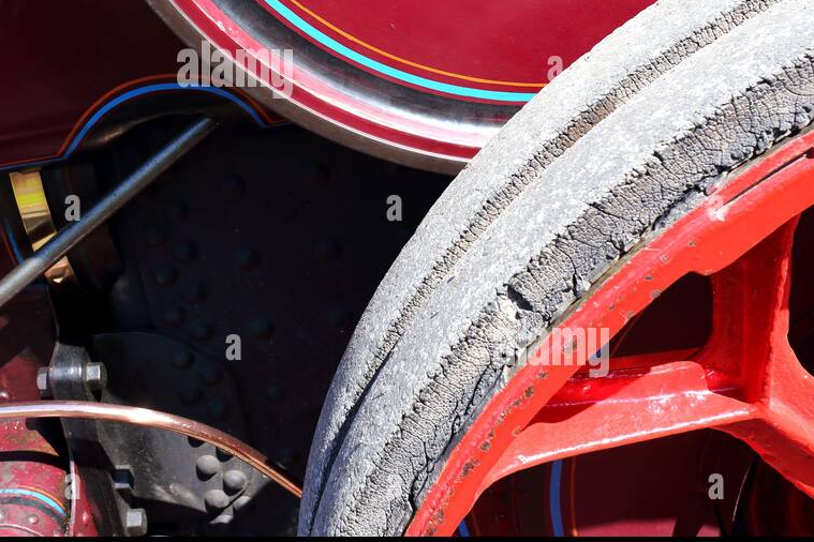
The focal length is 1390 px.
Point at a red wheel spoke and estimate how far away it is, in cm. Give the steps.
Position in the image: (625, 409)
Opposite edges: (491, 473), (726, 387)
Size in the image = √((726 − 491)² + (473 − 387)²) = 250 px
Actual size ≈ 11.3 cm
Depth = focal length × actual size ÷ size in the image = 1390 × 11.3 ÷ 250 = 62.8 cm
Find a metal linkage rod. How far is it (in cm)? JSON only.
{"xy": [5, 294], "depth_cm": 81.0}
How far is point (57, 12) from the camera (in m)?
0.77
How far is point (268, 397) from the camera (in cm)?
86.9
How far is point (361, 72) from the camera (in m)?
0.71
